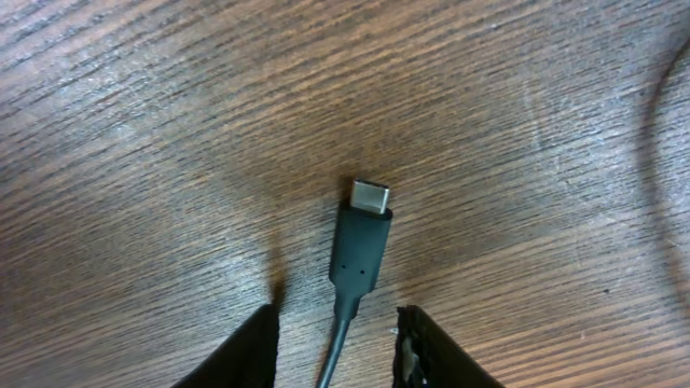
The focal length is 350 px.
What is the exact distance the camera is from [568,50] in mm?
69

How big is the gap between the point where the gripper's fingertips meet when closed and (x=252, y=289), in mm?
26

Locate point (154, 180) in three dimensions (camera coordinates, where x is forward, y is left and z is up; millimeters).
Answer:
(80, 43, 3)

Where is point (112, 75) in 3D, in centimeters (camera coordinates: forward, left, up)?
(6.9, 4.6, 2.3)

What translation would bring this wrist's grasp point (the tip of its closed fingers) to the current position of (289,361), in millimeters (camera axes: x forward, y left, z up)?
(16, 16, -19)

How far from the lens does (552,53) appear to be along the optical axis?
2.72 inches

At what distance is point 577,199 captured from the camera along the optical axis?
8.5 cm

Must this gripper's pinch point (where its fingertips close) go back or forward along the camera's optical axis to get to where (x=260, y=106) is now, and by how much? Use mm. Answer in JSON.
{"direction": "back", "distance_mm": 22}

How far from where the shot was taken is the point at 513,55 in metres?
0.07

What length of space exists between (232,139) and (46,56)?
3.8 cm

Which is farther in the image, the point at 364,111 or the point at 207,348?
the point at 207,348

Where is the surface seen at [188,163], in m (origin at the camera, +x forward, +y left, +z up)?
(0.078, 0.034, 0.007)

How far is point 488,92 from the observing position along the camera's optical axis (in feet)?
0.24

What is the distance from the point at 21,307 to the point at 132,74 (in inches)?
3.12

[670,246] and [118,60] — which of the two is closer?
[118,60]

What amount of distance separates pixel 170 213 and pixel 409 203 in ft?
0.19

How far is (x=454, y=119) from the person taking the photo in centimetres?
7.5

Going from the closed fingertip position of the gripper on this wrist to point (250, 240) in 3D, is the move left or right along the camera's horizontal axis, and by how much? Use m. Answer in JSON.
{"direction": "left", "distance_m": 0.023}

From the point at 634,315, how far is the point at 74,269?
0.16 metres

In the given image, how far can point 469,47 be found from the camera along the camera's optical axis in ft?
0.22

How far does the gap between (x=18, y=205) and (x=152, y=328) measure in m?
0.05

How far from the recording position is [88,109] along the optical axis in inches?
2.84

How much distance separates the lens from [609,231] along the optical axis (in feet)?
0.29

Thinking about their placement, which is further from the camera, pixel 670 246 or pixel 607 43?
pixel 670 246

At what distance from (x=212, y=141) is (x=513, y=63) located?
0.07m
